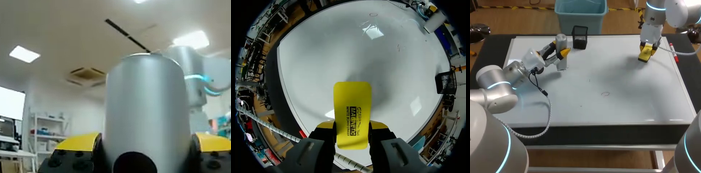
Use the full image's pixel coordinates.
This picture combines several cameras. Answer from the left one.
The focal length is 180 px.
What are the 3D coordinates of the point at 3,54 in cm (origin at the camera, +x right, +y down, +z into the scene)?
(-266.6, -60.5, 354.8)

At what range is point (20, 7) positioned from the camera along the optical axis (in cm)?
220.8

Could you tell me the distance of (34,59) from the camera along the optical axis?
3.786m

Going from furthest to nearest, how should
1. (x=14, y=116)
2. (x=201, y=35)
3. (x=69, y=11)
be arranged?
(x=201, y=35) → (x=69, y=11) → (x=14, y=116)

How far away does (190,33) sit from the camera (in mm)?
2871

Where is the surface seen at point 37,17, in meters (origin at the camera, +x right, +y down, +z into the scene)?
(-1.259, -1.006, 2.465)

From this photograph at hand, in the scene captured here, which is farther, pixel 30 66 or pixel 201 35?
pixel 30 66

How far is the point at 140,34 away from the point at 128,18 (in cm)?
48.3

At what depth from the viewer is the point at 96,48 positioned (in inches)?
133.79

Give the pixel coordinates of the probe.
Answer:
[141, 101]

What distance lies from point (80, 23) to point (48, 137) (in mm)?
3084

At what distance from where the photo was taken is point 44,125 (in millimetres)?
4795

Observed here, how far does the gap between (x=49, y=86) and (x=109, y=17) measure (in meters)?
3.426

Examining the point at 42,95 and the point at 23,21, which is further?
the point at 42,95

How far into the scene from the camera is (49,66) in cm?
418.1

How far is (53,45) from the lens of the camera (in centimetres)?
325.5

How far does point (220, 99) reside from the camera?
178.56 inches

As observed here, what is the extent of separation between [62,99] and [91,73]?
152.2 centimetres
